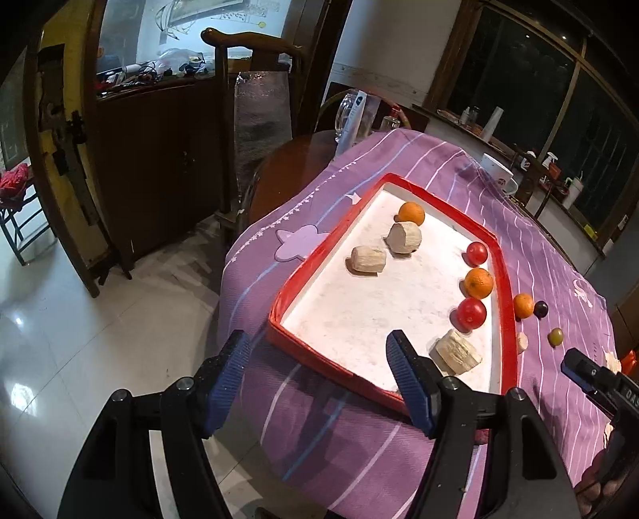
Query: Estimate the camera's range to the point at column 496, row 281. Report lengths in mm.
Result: 260mm
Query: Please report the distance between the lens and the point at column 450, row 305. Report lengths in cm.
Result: 22.5cm
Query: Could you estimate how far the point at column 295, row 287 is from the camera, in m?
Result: 0.176m
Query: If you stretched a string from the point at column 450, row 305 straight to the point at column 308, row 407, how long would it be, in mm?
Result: 170mm
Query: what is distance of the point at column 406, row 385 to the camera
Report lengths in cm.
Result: 8.5cm
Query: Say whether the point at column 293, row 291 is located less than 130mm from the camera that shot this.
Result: no
